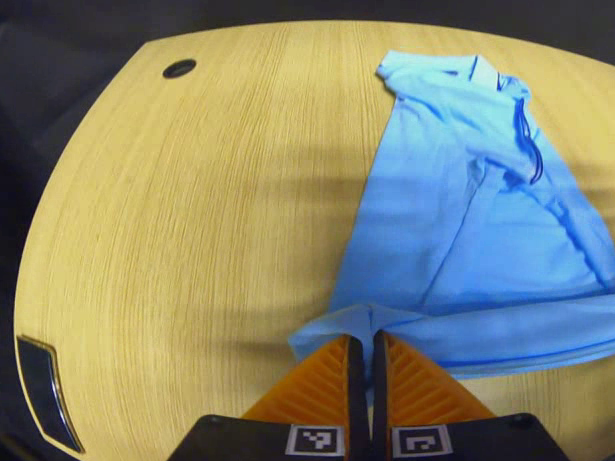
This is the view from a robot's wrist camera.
Query: What distance separates the shirt at (473, 215) from the camera in centimeters?
Result: 25.3 cm.
Query: Which one is farther, camera-wise: the table at (178, 240) or the spot at pixel (338, 424)?
Result: The table at (178, 240).
Query: Which is closer: the spot at pixel (266, 18), the spot at pixel (493, 239)?
Result: The spot at pixel (493, 239).
Query: Judging from the image, how far is the shirt at (473, 215) from the spot at pixel (584, 358) in centimeters?
Result: 17.5 cm.
Query: Between the spot at pixel (497, 194) and the table at (178, 240), what's the distance in centimeters?
Result: 30.2 cm.
Query: How far is the spot at pixel (493, 239) to the spot at pixel (338, 424) in centimeters?
Result: 22.7 cm.
Query: what depth is the spot at pixel (584, 358) at
Report lengths in centimeters.
Result: 15.9 cm.
